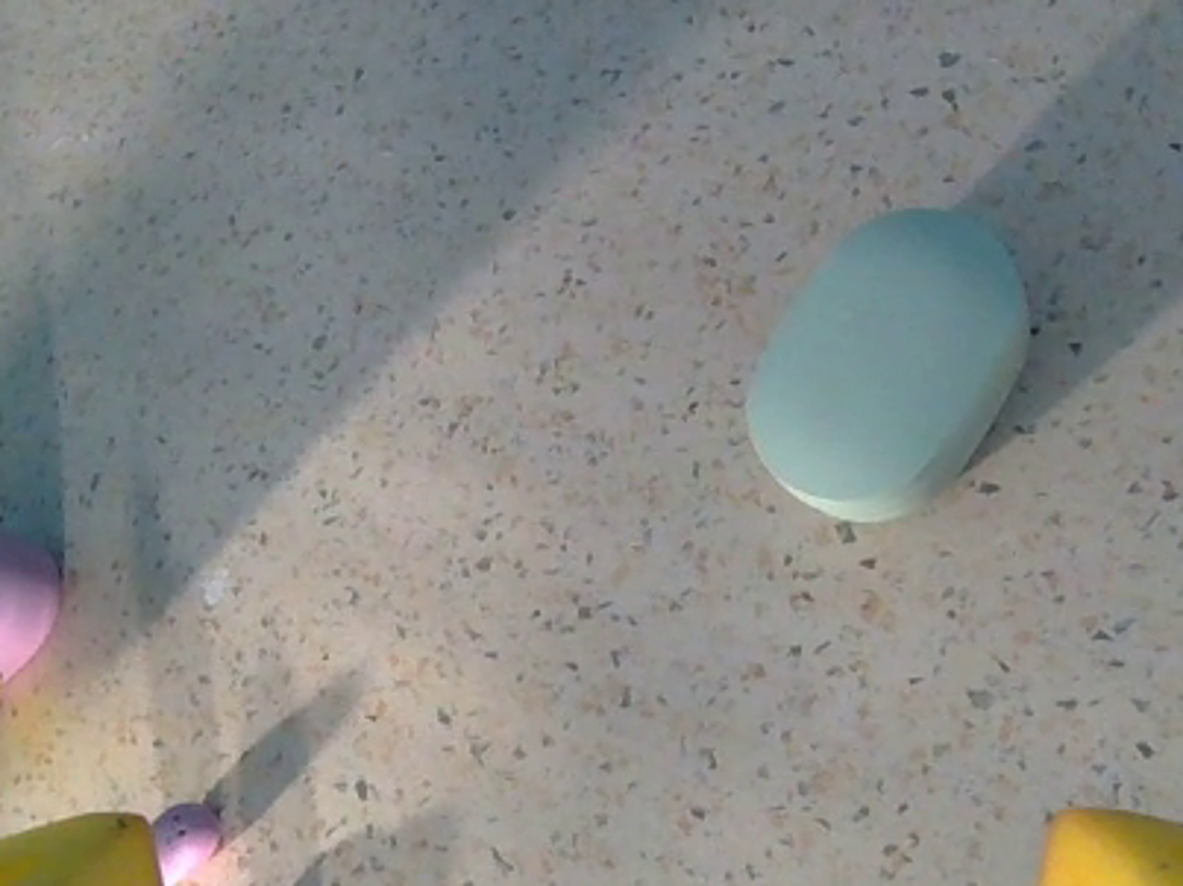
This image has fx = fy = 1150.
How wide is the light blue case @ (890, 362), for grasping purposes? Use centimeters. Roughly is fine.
4 cm.
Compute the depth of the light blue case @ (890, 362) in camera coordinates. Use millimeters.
206 mm.
